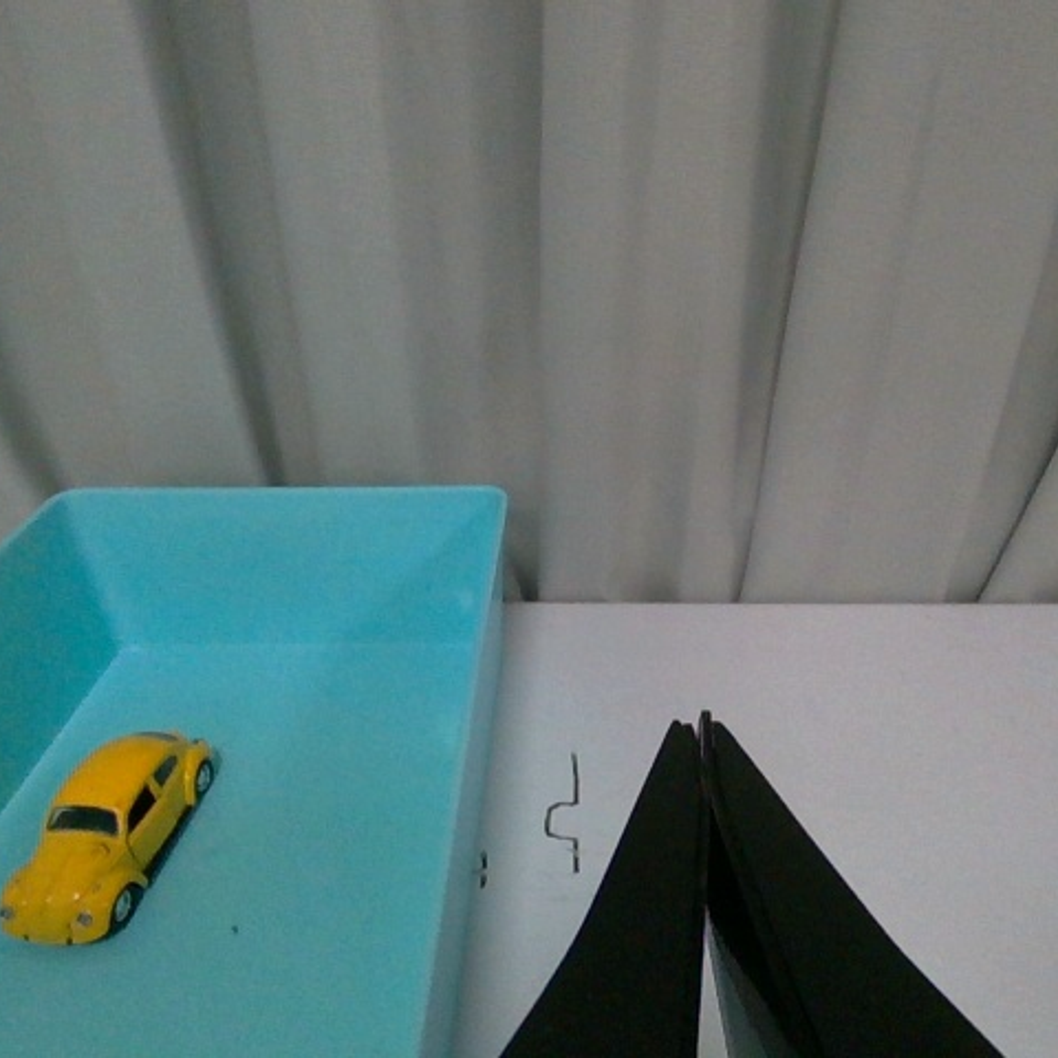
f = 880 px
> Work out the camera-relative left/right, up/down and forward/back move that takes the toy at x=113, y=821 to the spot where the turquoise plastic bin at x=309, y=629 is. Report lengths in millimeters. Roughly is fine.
Right 34 mm; up 65 mm; forward 143 mm.
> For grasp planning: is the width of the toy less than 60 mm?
Yes.
